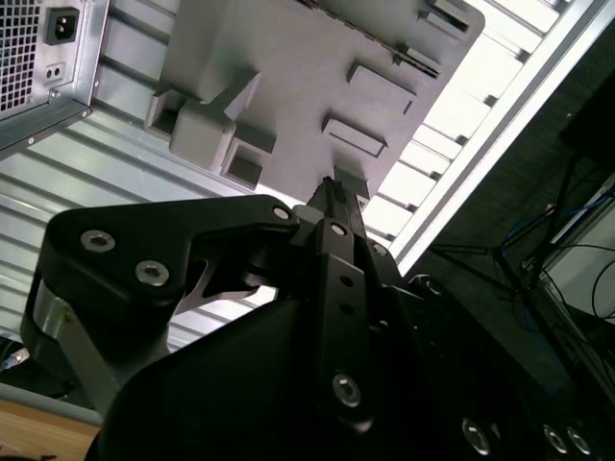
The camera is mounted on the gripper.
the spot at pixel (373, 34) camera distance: 11.6 inches
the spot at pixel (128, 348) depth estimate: 2.8 inches
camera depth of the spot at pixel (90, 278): 2.7 inches
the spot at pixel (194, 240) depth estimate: 3.6 inches
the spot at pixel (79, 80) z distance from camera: 12.5 inches
